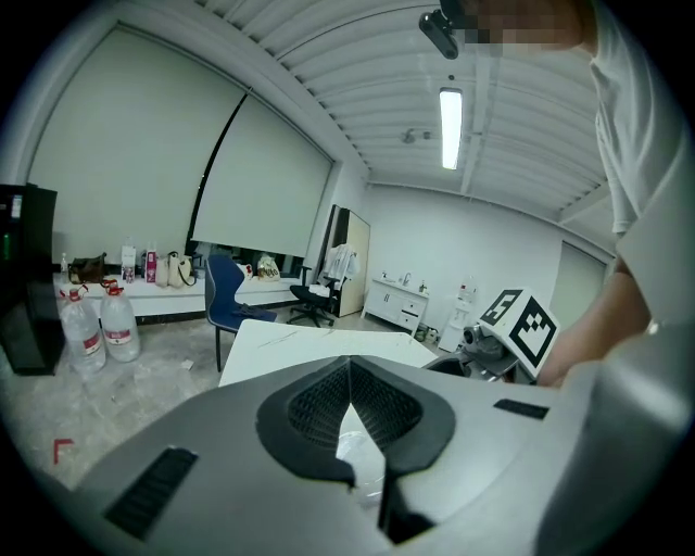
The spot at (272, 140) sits 1.64 m from the camera.
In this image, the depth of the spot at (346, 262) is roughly 2.27 m.
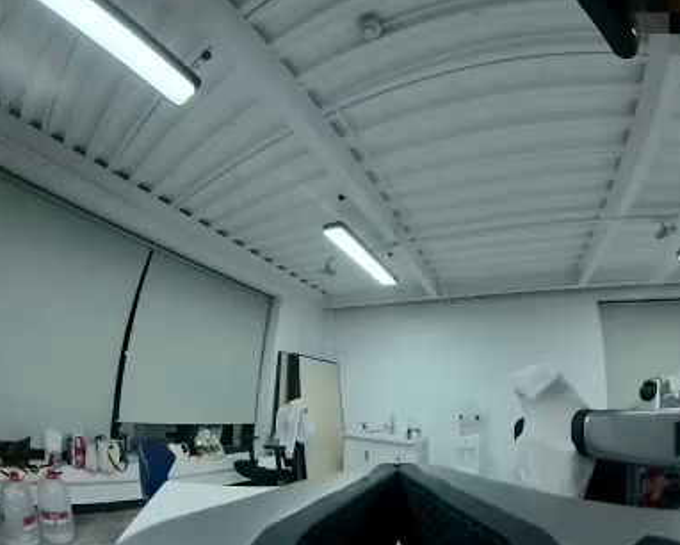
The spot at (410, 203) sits 2.39 m from the camera.
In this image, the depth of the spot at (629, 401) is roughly 1.85 m.
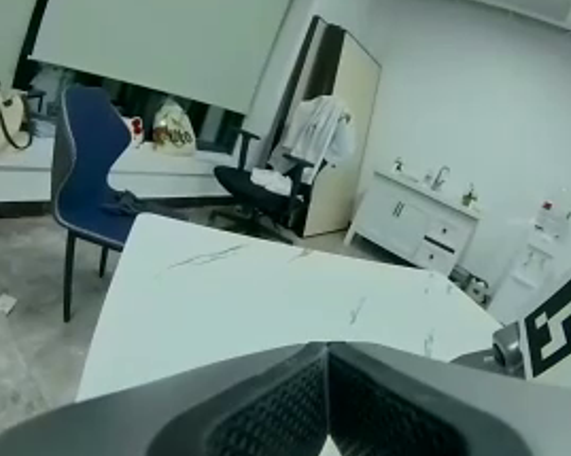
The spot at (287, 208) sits 2.10 m from the camera.
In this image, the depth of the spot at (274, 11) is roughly 2.35 m.
